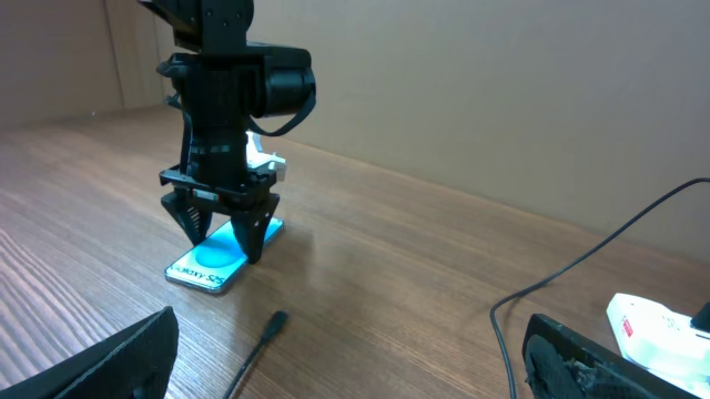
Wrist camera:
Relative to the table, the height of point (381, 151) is thirty millimetres.
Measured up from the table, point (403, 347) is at zero millimetres.
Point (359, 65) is one hundred seventy-eight millimetres above the table.
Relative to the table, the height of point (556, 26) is two hundred sixty-eight millimetres.
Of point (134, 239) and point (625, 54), point (625, 54) is higher.
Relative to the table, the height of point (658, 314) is twenty-seven millimetres.
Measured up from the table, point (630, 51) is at two hundred forty-eight millimetres.
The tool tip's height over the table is one hundred eighty-one millimetres.
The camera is two hundred fifty-four millimetres above the table.
